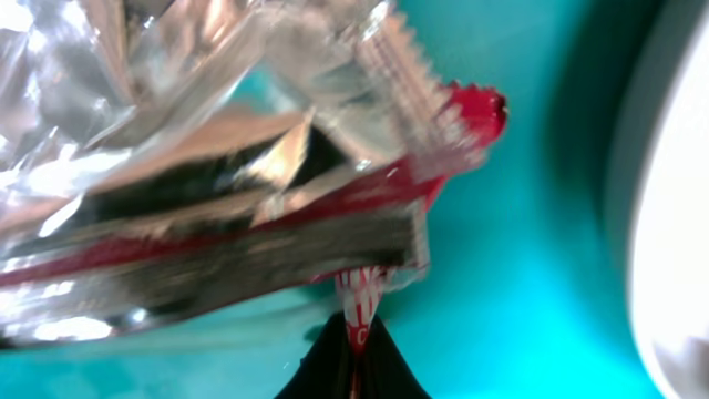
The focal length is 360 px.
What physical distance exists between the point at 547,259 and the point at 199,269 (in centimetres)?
8.5

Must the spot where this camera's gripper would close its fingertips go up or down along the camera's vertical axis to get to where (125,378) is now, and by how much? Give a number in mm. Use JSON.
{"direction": "down", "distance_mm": 18}

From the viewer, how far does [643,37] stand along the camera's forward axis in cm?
7.3

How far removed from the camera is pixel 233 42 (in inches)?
2.42

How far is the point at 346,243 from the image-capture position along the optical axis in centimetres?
7.7

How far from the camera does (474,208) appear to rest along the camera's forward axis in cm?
8.7

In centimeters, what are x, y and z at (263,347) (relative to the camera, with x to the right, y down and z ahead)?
(-2.6, 4.1, 10.1)

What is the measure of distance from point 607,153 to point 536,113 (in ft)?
0.068

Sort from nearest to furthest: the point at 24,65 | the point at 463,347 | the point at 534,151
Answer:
the point at 24,65
the point at 534,151
the point at 463,347

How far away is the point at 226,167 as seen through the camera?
0.225 ft

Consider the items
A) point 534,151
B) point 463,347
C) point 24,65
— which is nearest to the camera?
point 24,65

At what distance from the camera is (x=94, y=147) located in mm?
64

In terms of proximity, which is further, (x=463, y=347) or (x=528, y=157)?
(x=463, y=347)

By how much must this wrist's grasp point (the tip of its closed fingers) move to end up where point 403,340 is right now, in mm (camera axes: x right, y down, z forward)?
(15, 6, 7)

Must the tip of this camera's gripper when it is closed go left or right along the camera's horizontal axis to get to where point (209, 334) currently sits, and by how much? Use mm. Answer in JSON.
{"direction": "left", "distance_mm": 39}

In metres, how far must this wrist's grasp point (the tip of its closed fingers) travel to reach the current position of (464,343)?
0.034

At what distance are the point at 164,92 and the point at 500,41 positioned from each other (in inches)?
2.55

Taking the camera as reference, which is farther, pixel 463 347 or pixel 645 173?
pixel 463 347

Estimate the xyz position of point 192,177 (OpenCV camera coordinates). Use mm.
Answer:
(-31, -4, 68)

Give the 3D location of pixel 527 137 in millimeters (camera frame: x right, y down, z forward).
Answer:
(39, -14, 80)

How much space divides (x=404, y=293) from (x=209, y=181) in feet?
0.185

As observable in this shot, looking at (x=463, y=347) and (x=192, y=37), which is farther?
(x=463, y=347)

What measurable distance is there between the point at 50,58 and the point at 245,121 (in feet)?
0.110

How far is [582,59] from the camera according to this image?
0.074 meters

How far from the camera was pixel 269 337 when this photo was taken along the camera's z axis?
0.099 metres

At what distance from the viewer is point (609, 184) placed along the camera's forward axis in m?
0.084

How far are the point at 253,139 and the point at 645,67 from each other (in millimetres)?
80
